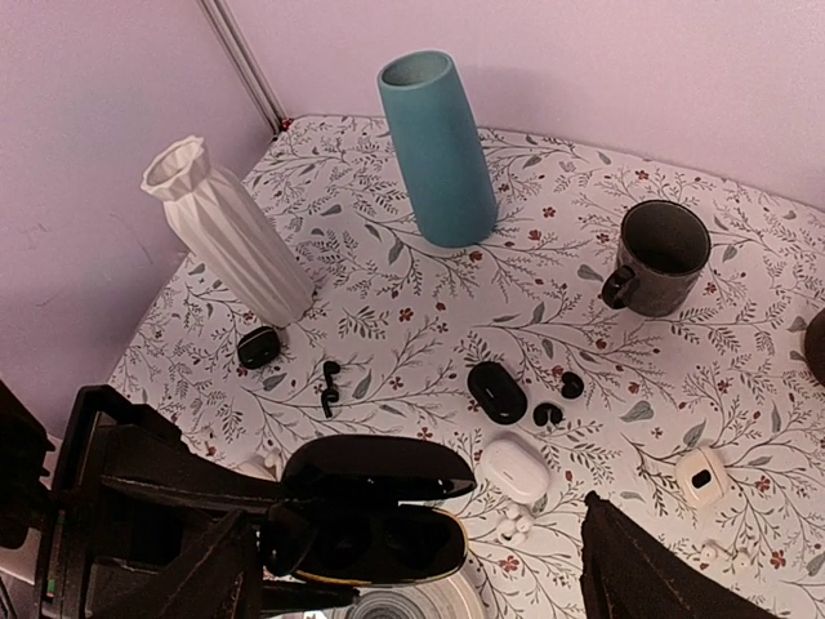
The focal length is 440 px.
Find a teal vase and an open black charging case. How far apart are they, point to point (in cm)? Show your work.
Teal vase: pixel (438, 147), depth ~ 39.1 cm
Open black charging case: pixel (375, 543), depth ~ 10.5 cm
Difference across the image ~ 21.4 cm
Depth difference = 39.1 - 10.5 = 28.6 cm
Total distance = sqrt(difference across the image**2 + depth difference**2) = sqrt(21.4**2 + 28.6**2) = 35.7 cm
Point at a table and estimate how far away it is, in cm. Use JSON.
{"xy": [722, 258], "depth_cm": 41.9}
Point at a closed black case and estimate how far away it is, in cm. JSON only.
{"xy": [496, 391], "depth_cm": 39.1}
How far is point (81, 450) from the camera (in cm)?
11.7
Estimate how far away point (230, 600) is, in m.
0.076
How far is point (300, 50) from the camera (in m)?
0.619
